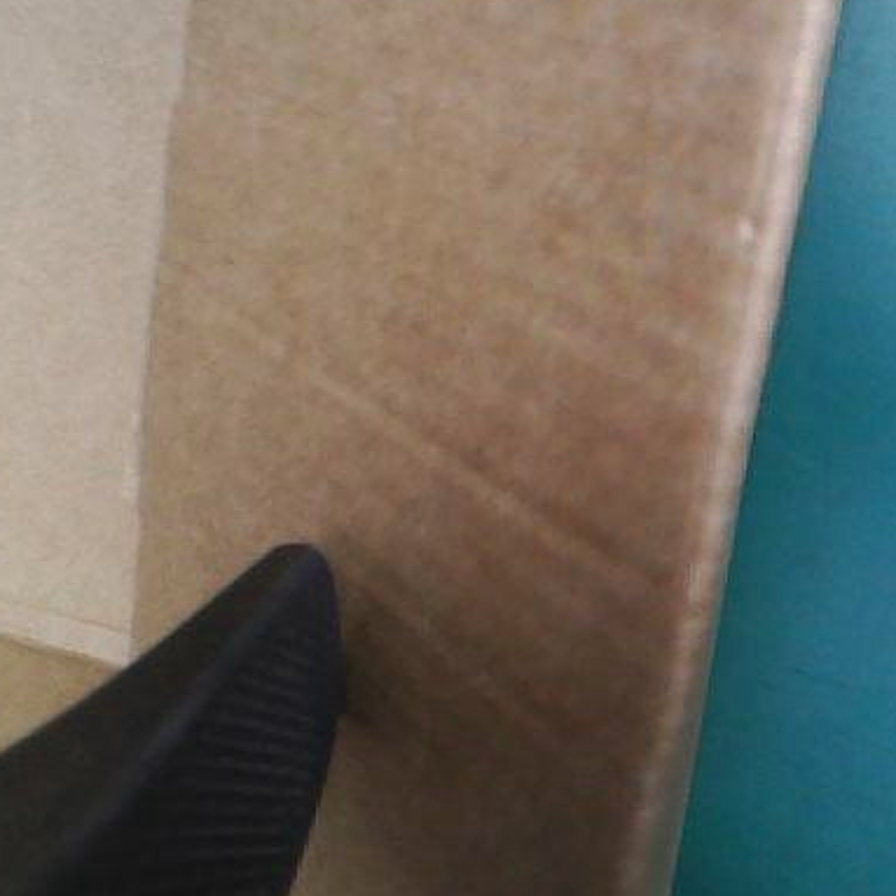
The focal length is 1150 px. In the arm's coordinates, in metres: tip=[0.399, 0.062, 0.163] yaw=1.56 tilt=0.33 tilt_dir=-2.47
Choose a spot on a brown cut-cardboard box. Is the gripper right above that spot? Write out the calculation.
Brown cut-cardboard box: at (417, 422)
Where the gripper would land: (618, 625)
Error right in the image ≈ -0.023 m
Error up in the image ≈ 0.020 m
Image right, in the arm's axes = (cos(yaw), sin(yaw)) = (cos(1.56), sin(1.56)) = (0.011, 1.000)
Image up, in the arm's axes = (-sin(yaw), cos(yaw)) = (-1.000, 0.011)
Move = error right × image right + error up × image up = -0.023 × (0.011, 1.000) + 0.020 × (-1.000, 0.011) = (-0.020, -0.023) m
New position = tip + move = (0.399, 0.062) + (-0.020, -0.023) = (0.379, 0.039) m
Distance to move = √((-0.020)² + (-0.023)²) = 0.030 m
Lined up (within 0.02 m)? 0.030 ≥ 0.02, so no
